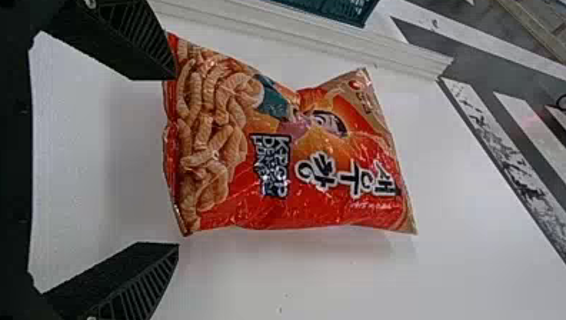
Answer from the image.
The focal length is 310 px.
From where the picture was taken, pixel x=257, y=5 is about 37.8 centimeters away.
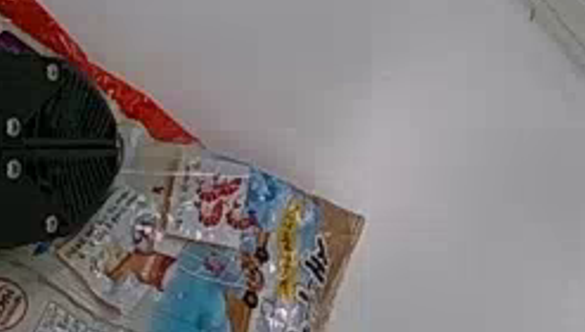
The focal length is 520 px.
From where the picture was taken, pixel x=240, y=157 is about 26.0 centimeters away.
